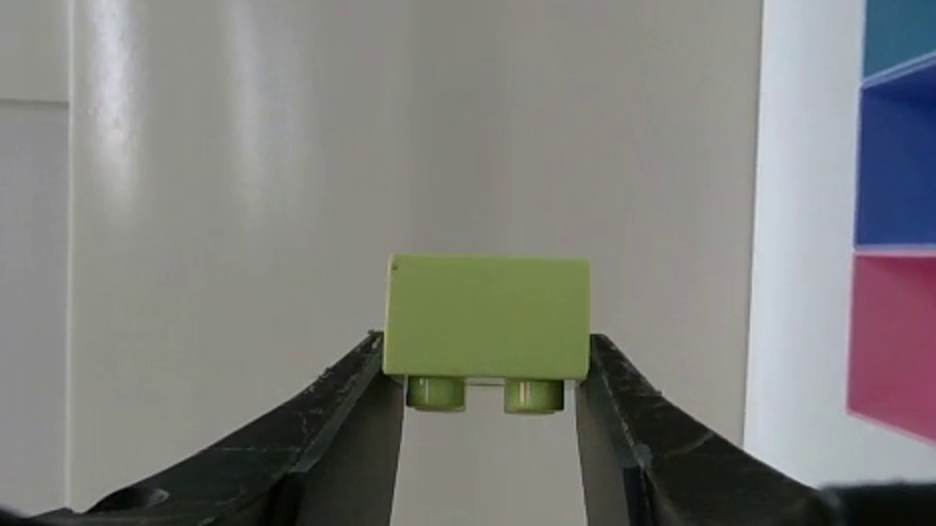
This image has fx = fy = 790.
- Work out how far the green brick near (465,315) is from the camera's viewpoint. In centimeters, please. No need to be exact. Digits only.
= 12
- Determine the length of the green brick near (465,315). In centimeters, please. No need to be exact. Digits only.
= 3
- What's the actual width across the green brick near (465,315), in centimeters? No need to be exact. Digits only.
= 2
